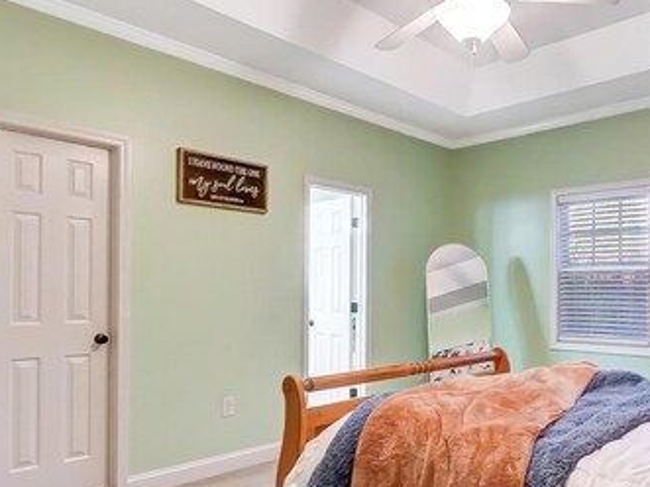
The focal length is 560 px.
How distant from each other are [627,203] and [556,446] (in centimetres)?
315

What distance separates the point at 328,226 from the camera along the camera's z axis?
190 inches

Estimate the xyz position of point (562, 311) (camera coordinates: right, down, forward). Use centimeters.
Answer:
(196, 55, 436)

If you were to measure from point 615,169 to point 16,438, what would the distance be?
418 centimetres

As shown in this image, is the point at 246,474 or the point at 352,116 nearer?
the point at 246,474

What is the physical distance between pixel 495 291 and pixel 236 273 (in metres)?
2.30

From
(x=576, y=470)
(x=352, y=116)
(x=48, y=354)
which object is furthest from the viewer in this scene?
(x=352, y=116)

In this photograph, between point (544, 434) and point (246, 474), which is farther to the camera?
point (246, 474)

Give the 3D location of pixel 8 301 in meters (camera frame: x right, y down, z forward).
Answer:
(-1.54, 0.30, 3.07)

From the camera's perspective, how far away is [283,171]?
13.3 feet

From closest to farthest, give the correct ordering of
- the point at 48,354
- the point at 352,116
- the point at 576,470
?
the point at 576,470 < the point at 48,354 < the point at 352,116

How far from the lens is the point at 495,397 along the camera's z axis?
6.50ft

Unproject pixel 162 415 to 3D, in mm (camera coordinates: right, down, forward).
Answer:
(-930, 1017, 3421)

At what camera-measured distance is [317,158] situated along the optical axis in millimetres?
4242

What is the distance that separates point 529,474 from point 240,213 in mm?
2756

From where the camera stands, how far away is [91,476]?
128 inches

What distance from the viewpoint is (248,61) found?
378 cm

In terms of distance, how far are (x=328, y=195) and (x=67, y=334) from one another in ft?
7.40

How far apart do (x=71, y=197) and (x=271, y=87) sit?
4.82 ft

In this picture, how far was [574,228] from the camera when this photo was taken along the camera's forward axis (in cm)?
434

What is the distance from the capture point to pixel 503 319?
4.70 meters

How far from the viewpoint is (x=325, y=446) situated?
1.97 metres

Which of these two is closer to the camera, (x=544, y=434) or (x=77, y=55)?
(x=544, y=434)
